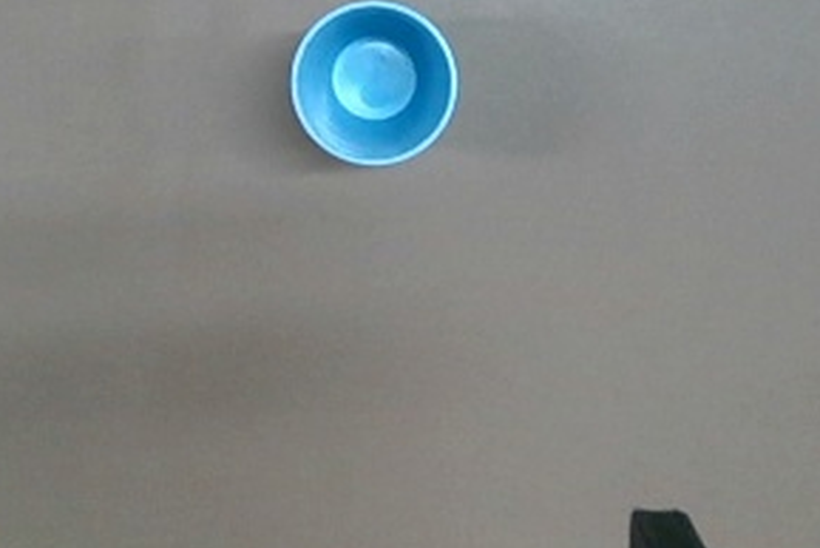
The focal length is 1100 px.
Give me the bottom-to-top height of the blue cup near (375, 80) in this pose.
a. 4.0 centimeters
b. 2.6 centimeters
a.
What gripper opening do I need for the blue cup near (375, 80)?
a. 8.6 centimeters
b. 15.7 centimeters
a.
